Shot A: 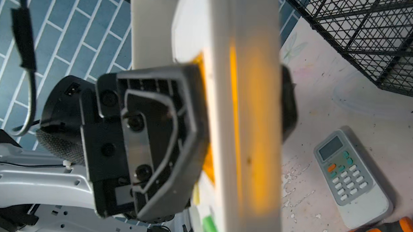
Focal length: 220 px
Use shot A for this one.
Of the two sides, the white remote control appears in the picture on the right.
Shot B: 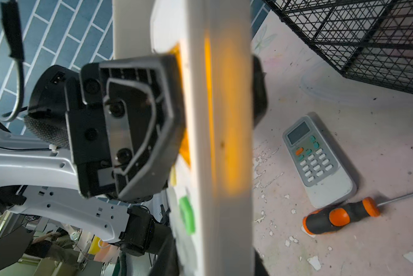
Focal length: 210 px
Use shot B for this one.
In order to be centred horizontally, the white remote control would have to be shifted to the left.
